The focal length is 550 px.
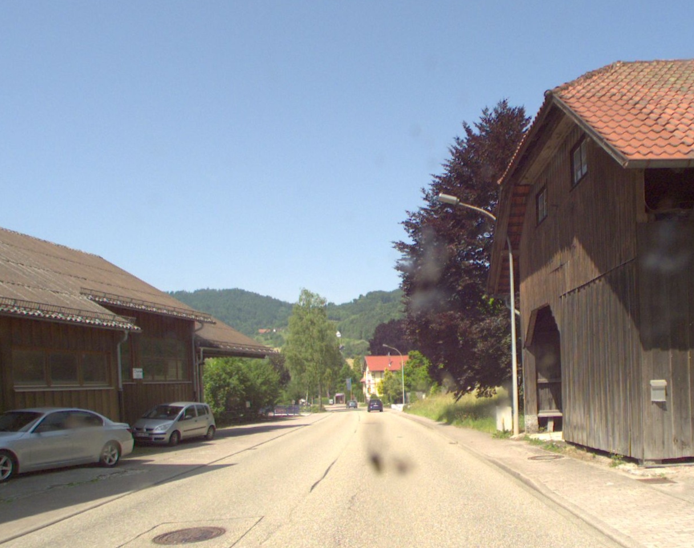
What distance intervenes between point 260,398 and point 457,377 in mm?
30549

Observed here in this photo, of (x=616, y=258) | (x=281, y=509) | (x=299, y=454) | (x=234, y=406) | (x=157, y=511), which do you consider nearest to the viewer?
(x=281, y=509)

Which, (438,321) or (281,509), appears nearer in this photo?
(281,509)

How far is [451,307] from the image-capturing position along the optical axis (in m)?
25.1

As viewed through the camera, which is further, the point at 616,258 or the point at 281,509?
the point at 616,258

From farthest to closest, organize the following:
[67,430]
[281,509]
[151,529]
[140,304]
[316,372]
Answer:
[316,372] > [140,304] > [67,430] > [281,509] > [151,529]

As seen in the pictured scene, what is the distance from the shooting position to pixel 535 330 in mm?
16956

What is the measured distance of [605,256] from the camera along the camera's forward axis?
1056 centimetres

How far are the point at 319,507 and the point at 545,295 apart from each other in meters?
9.65

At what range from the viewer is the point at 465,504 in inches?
278

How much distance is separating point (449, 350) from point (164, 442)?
11970mm

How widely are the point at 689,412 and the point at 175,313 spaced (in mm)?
20390

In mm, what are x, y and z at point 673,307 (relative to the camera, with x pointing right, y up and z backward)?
(5526, -530, -8983)

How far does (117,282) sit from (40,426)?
14.4m

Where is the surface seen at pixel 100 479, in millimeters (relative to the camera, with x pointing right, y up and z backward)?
(-5069, -4214, -11293)

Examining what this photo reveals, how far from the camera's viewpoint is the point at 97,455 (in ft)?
42.6

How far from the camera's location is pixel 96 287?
867 inches

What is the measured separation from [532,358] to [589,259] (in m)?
6.01

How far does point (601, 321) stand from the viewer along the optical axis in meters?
10.6

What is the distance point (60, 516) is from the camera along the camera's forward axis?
782cm

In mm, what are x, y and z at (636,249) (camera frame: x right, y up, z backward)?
(4927, 401, -9258)

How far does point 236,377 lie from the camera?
45.9m

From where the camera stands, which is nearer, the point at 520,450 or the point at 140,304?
the point at 520,450
